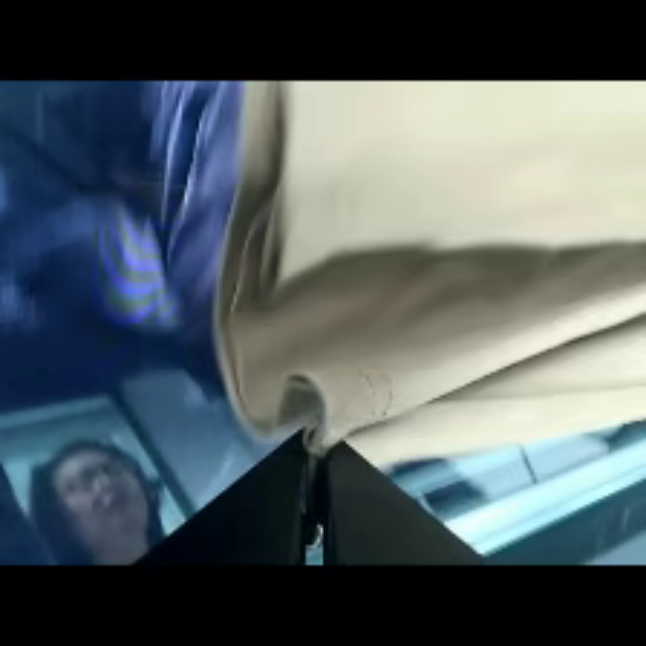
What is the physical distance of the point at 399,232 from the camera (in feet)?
0.830

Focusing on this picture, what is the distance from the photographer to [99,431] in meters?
0.235

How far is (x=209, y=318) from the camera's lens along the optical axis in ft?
0.770

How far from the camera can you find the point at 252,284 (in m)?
0.235

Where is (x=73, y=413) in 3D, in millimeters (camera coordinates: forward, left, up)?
(225, 74, -26)

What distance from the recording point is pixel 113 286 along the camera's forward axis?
20.9 centimetres

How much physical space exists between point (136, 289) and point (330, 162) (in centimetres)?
7.4

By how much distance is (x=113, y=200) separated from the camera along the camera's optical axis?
0.194 m

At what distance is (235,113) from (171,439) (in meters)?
0.119

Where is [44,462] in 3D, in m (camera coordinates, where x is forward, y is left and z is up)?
(0.230, 0.085, -0.043)

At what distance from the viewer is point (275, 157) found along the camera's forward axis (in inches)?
8.40

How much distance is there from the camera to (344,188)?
0.760 ft

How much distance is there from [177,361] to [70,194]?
0.072 metres

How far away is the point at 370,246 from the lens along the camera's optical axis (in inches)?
9.86

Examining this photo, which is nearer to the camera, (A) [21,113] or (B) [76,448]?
(A) [21,113]

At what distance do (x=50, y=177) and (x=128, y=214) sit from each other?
2.5 cm

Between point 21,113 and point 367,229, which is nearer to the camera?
point 21,113

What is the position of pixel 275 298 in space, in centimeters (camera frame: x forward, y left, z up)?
(24.3, 0.9, 1.3)

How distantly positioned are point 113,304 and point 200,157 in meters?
0.052

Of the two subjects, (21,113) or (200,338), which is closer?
(21,113)

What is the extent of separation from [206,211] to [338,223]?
50 mm
